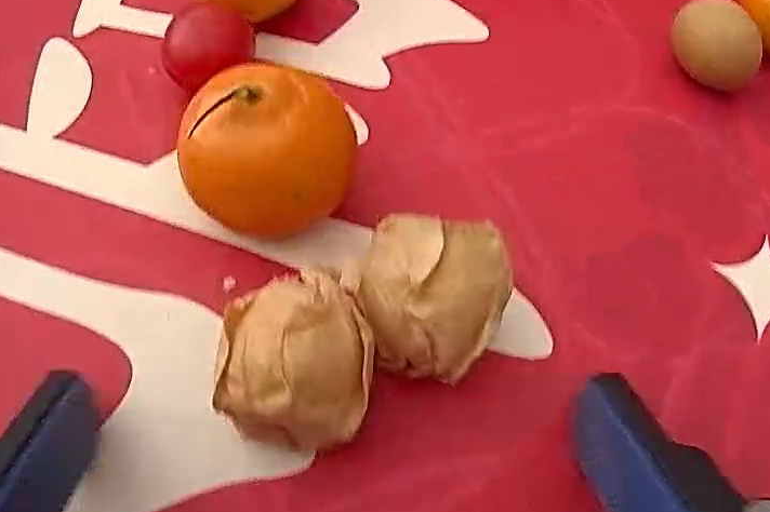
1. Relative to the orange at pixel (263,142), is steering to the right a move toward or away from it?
away from
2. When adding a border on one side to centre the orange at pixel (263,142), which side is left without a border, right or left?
right
